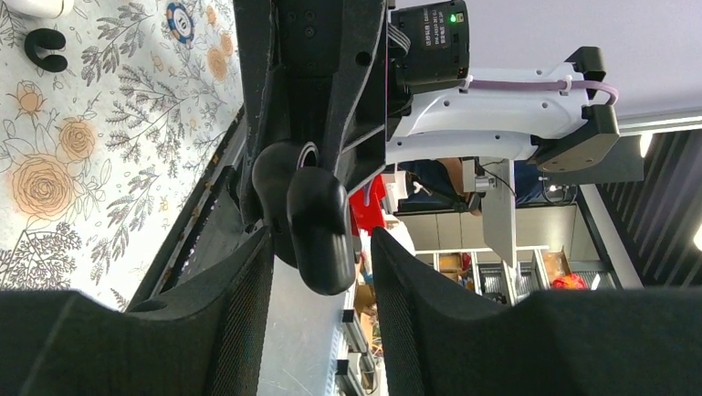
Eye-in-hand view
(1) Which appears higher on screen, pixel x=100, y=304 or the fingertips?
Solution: The fingertips are higher in the picture.
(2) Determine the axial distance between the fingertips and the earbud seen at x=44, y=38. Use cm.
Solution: Still 14.3 cm.
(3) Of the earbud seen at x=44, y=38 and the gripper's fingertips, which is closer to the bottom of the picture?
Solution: The gripper's fingertips are closer to the bottom edge than the earbud seen at x=44, y=38.
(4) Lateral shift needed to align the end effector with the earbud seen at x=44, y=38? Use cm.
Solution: Maybe 17.7 cm left.
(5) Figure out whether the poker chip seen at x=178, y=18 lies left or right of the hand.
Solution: The answer is left.
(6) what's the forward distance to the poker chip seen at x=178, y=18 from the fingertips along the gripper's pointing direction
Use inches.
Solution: About 11.7 in, forward only.
